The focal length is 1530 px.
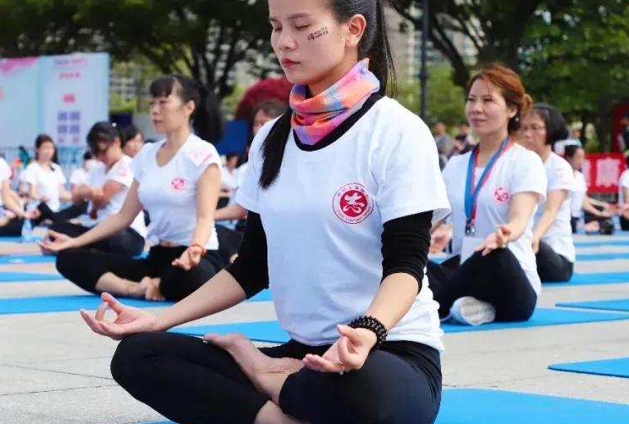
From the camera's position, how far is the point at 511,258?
27.6 ft

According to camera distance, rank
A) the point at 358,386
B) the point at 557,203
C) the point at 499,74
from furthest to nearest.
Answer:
the point at 557,203, the point at 499,74, the point at 358,386

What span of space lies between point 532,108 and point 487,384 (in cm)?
495

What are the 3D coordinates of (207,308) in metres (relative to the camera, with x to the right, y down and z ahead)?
(-0.32, 0.28, 4.53)

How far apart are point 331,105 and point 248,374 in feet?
2.75

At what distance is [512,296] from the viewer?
851 cm

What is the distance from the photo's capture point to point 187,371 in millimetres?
4467

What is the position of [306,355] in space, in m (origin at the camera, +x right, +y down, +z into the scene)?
(-0.02, 0.36, 3.85)

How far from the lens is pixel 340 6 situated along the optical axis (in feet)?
13.8

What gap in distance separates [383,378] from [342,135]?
27.5 inches

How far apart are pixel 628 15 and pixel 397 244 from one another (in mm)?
29630

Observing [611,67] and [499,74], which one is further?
[611,67]

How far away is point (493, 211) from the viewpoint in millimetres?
8533

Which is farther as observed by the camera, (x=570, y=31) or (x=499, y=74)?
(x=570, y=31)

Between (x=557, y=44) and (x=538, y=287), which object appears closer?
(x=538, y=287)

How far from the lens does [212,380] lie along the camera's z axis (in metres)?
4.49

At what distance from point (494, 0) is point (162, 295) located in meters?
21.6

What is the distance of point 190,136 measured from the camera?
9.77 meters

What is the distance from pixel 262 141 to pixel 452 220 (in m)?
4.68

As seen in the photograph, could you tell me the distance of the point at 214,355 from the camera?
14.8 feet

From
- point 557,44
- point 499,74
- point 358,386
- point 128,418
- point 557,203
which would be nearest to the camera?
point 358,386

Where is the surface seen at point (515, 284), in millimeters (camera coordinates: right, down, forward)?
(1115, 400, 8475)

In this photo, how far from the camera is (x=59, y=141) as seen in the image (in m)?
30.9
